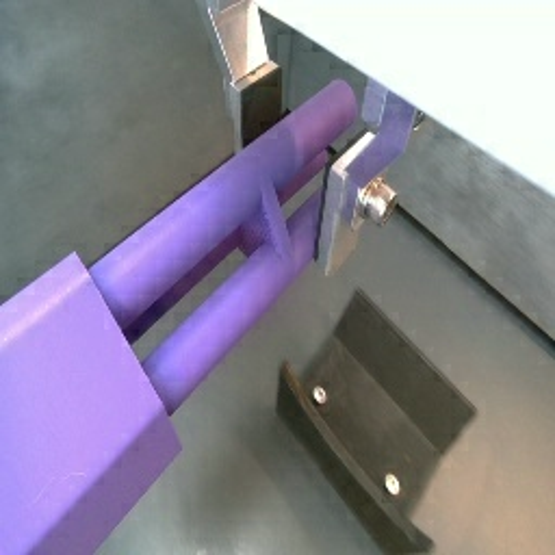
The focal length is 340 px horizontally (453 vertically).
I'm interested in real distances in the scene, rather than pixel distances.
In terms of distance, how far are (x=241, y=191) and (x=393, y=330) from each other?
0.717 ft

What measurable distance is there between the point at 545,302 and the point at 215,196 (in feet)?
1.176

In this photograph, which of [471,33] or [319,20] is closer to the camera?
[471,33]

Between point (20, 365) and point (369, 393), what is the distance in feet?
0.886

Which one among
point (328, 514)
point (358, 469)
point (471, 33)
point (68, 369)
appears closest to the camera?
point (471, 33)

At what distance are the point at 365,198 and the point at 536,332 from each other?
328mm

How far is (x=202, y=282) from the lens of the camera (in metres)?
0.348

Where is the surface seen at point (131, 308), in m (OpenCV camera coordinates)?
(-0.040, 0.006, 0.096)

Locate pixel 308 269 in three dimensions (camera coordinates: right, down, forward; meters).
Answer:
(0.040, -0.008, 0.359)

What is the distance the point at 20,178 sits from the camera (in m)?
0.307

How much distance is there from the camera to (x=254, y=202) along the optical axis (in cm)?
11.9

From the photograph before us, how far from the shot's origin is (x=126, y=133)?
1.152ft

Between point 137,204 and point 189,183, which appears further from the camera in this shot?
point 189,183

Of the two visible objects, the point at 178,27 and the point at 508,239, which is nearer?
the point at 508,239

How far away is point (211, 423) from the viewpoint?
0.290 metres

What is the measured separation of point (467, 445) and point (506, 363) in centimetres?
8.1

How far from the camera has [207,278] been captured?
35.1 cm

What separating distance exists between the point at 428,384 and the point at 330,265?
195mm

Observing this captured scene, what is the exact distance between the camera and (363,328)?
30.5 centimetres

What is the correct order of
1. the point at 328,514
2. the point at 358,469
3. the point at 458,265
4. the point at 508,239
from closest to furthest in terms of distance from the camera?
1. the point at 358,469
2. the point at 328,514
3. the point at 508,239
4. the point at 458,265

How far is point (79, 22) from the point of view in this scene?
0.321 m

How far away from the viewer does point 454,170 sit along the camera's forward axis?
0.360m

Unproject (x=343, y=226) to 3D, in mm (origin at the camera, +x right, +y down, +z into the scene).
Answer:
(26, -14, 120)
